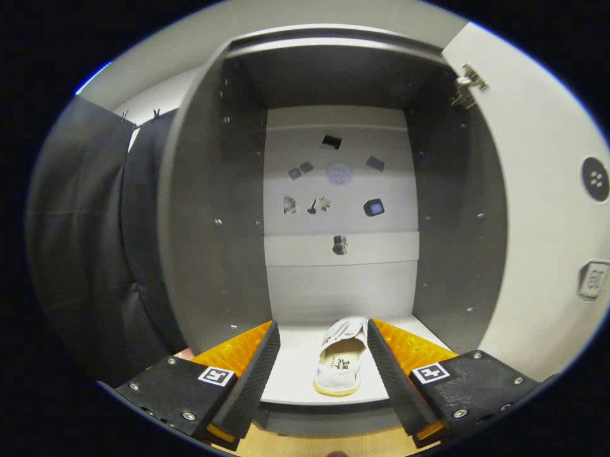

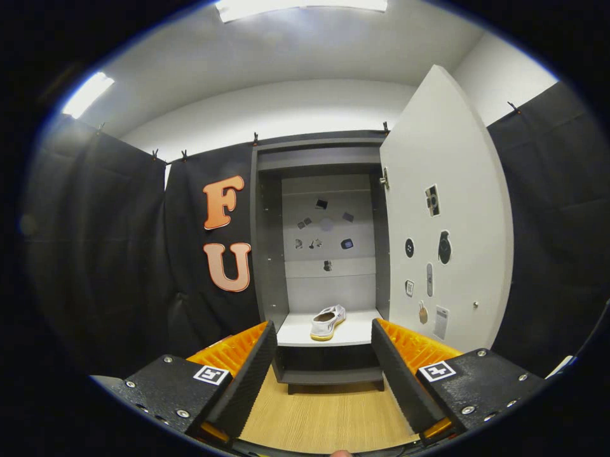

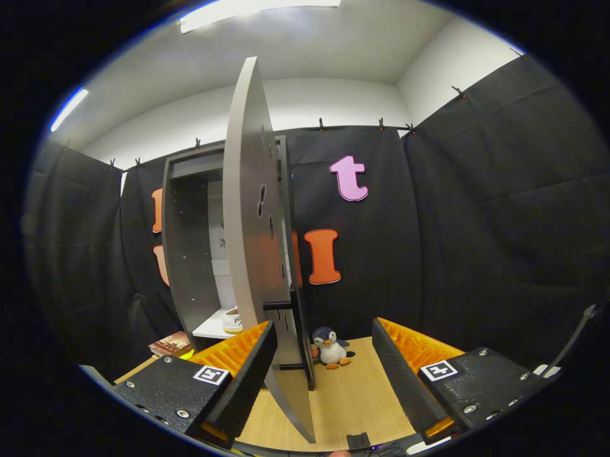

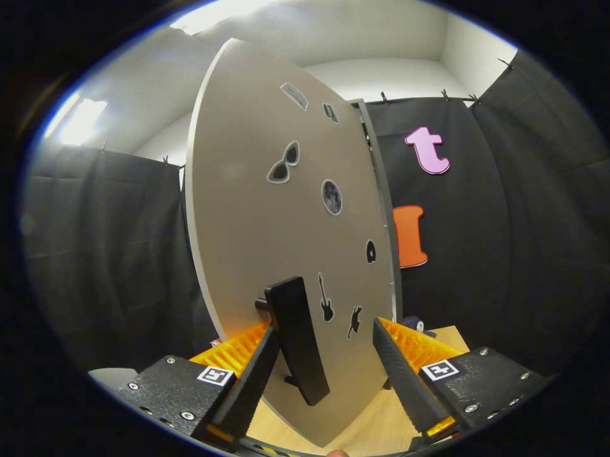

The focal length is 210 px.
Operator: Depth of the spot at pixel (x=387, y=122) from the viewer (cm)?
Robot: 79 centimeters
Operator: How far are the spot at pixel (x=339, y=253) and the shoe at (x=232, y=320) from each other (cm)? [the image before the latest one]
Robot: 59 centimeters
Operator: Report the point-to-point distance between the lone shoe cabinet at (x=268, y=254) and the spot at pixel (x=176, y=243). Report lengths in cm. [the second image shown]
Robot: 75 centimeters
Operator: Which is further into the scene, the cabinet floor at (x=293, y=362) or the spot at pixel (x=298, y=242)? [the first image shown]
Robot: the spot at pixel (x=298, y=242)
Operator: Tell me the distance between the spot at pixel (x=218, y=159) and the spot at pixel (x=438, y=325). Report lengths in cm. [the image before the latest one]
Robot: 125 centimeters
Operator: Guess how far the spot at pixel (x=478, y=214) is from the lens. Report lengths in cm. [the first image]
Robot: 20 centimeters
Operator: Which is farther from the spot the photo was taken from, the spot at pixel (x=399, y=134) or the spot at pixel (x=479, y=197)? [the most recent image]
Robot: the spot at pixel (x=399, y=134)
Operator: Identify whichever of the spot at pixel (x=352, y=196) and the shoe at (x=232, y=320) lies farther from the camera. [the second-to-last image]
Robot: the spot at pixel (x=352, y=196)
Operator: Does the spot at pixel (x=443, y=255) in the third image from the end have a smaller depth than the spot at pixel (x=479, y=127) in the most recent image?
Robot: yep
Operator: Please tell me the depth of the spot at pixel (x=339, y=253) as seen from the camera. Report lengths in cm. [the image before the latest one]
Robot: 94 centimeters
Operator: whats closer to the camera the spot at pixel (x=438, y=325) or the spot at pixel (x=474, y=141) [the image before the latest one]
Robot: the spot at pixel (x=474, y=141)
